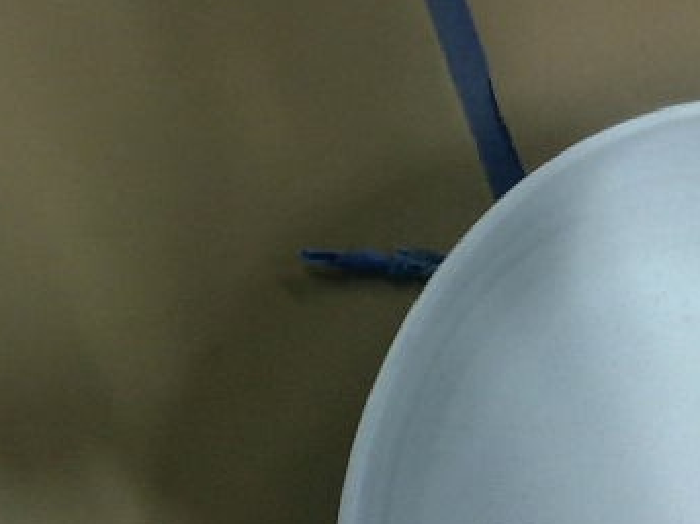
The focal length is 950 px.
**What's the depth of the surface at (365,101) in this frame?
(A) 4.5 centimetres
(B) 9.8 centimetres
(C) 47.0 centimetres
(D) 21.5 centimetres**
D

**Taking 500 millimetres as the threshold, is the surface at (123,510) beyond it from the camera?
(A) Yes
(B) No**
B

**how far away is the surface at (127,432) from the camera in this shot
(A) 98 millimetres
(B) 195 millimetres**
B

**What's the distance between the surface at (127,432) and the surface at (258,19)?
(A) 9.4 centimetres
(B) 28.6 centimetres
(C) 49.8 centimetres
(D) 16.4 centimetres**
A

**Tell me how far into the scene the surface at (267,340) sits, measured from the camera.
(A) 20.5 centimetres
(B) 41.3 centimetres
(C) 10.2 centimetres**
A

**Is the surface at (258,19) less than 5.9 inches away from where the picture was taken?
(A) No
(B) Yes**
A

